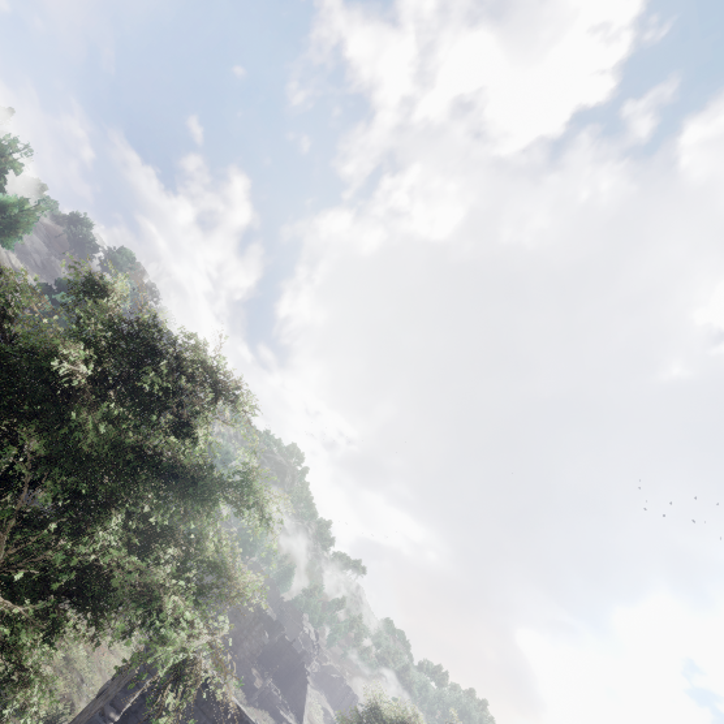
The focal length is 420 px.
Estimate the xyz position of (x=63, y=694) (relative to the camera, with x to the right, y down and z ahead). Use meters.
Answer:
(-10.58, 11.73, 13.92)

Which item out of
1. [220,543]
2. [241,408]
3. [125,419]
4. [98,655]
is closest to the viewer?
[125,419]

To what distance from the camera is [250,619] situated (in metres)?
39.3

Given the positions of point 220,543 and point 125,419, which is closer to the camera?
point 125,419

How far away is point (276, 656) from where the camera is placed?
156ft

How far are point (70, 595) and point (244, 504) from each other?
251cm

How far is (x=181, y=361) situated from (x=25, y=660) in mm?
4758

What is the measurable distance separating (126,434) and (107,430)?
0.34m

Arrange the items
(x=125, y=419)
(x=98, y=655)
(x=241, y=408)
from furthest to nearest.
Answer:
1. (x=98, y=655)
2. (x=241, y=408)
3. (x=125, y=419)

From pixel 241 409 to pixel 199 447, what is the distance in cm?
91

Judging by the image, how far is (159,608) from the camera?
16.9 ft

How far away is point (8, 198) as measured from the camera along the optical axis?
2238cm

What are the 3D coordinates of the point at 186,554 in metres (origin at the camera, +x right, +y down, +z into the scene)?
(-3.28, 3.57, 7.48)

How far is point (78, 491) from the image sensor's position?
5.77 m

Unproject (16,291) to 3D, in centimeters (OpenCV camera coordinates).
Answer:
(-550, -111, 629)

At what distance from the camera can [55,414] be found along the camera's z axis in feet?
16.1

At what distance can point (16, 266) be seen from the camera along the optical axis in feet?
176

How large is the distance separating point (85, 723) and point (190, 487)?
10.0 metres

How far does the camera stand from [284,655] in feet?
157

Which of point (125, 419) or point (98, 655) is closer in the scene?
point (125, 419)

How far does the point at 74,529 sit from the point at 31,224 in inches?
985

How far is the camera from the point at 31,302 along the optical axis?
6.31m
